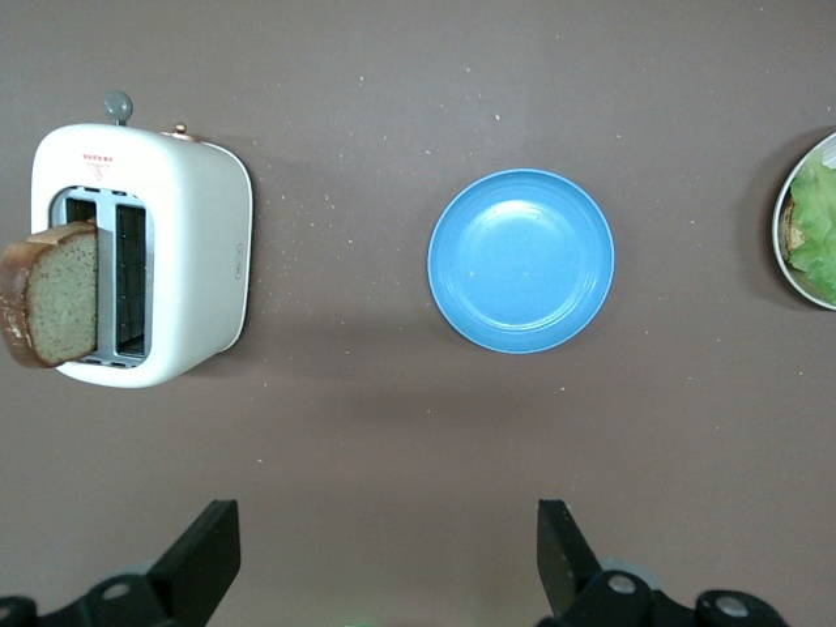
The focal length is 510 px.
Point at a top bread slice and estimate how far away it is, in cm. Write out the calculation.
Pixel: (47, 271)
Edges: (48, 230), (48, 366)
Span in pixels = 366 - 230 = 136 px
Real span ≈ 10.3 cm
Depth = focal length × real span / span in pixels = 510 × 10.3 / 136 = 38.6 cm
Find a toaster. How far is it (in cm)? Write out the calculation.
Pixel: (166, 196)
Edges: (142, 129), (142, 387)
Span in pixels = 387 - 129 = 258 px
Real span ≈ 21.6 cm
Depth = focal length × real span / span in pixels = 510 × 21.6 / 258 = 42.7 cm
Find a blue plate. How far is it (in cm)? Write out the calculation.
Pixel: (520, 261)
Edges: (429, 261), (613, 261)
Span in pixels = 613 - 429 = 184 px
Real span ≈ 19.7 cm
Depth = focal length × real span / span in pixels = 510 × 19.7 / 184 = 54.6 cm
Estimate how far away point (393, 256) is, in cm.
57.0
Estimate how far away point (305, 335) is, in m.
0.593
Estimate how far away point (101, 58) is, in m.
0.537
